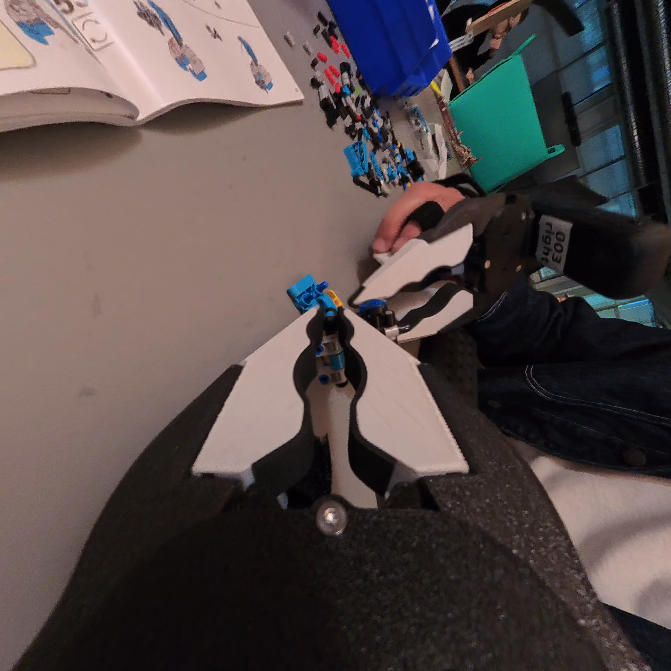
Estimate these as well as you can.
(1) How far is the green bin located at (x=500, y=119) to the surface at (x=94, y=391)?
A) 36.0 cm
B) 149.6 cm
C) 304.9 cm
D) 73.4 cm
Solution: B)
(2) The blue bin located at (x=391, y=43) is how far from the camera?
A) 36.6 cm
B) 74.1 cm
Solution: A)
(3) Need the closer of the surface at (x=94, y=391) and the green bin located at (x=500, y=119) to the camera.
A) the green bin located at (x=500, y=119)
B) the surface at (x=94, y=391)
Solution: B)
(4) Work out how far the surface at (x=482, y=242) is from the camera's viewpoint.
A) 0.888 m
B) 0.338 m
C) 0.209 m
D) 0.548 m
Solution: C)
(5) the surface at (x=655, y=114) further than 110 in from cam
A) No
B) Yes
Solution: B)
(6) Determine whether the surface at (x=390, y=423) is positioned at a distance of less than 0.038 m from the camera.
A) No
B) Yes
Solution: A)
